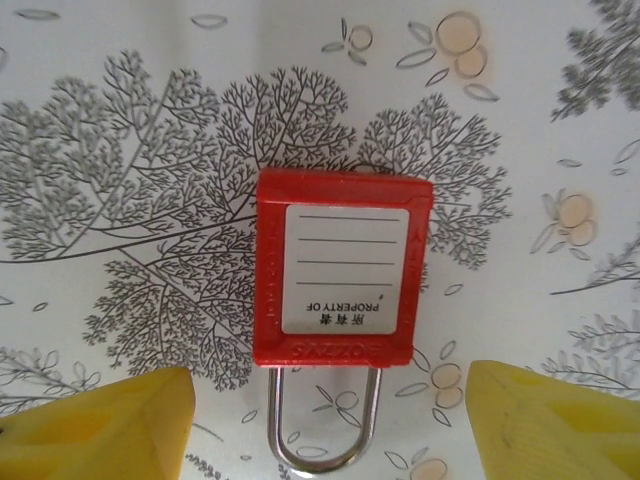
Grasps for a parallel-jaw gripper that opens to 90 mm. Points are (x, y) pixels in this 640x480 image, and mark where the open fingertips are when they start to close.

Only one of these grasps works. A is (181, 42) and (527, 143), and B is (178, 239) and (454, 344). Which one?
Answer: B

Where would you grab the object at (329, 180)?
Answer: [[212, 253], [442, 263]]

